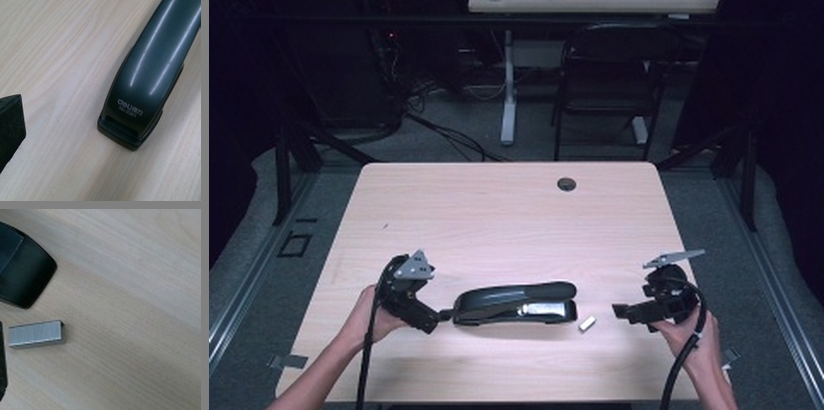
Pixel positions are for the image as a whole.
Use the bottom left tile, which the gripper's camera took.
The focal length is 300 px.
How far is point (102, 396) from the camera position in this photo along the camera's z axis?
6.84 inches

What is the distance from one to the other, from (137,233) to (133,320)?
6.1 centimetres

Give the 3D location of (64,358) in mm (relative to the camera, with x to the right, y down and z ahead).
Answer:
(-22, 30, 185)

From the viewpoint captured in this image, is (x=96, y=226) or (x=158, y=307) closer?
(x=158, y=307)

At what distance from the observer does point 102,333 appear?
0.611 feet

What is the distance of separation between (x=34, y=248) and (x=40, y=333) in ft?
0.189

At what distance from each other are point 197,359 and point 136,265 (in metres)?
0.070

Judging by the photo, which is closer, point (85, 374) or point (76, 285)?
point (85, 374)

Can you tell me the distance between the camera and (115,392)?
17.3cm

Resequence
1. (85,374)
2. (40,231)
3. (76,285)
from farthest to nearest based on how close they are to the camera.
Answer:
(40,231) → (76,285) → (85,374)

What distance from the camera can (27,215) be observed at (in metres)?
0.227

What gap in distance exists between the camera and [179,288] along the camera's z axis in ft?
0.613

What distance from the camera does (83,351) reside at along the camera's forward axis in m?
0.185

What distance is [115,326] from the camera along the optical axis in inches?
7.33

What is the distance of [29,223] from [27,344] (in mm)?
95

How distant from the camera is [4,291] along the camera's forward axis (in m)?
0.193

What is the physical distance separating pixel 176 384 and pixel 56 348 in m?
0.076

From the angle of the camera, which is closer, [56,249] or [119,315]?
[119,315]

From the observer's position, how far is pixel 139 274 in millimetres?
195

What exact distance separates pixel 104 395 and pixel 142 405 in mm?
22

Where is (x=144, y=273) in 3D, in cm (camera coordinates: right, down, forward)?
(2.8, -2.3, 19.4)

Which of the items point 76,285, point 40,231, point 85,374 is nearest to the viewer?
point 85,374

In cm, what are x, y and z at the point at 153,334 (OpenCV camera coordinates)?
(3.1, 1.5, 18.0)
